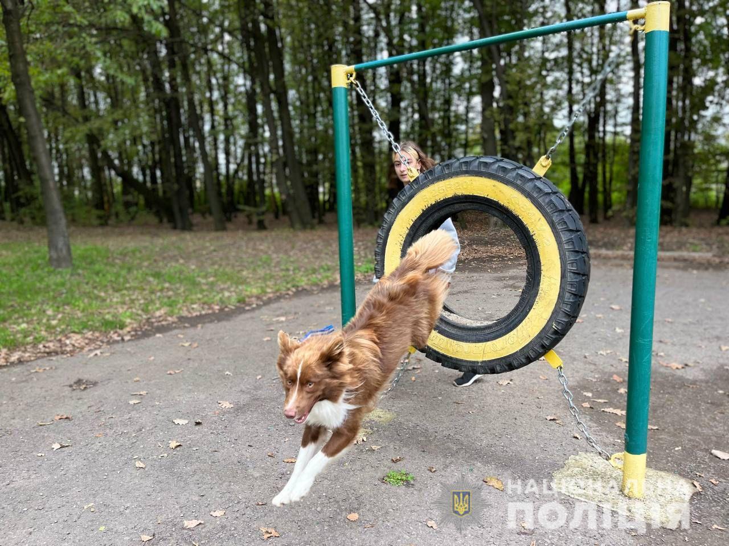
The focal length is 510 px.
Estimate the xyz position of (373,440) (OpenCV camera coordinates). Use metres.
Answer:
(0.07, 1.36, 4.13)

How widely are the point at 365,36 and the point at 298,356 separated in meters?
19.8

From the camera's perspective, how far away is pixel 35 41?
43.0 feet

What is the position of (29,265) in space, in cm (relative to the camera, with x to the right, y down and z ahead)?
(-801, -18, 1212)

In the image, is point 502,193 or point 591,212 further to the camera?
point 591,212

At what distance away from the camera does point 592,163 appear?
23094 millimetres

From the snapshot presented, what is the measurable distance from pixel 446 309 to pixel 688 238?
1536cm

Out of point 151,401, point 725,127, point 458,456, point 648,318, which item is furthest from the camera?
point 725,127

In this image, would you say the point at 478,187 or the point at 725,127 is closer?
the point at 478,187

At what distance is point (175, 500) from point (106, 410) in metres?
1.92

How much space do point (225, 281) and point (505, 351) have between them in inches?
337

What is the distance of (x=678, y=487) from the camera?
3463 millimetres

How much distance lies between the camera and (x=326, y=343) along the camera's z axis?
107 inches

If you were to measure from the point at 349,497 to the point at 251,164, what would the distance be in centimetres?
2764

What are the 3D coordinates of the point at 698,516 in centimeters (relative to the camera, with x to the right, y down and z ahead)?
(208, 152, 316)

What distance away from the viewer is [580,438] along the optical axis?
13.7 feet

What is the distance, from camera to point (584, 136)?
77.3 ft

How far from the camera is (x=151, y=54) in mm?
19875

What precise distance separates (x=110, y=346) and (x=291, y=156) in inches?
565

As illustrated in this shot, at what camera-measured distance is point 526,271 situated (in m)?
3.51

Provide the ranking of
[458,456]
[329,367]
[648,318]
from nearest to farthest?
[329,367] → [648,318] → [458,456]

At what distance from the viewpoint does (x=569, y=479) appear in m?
3.56

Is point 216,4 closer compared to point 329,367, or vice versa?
point 329,367
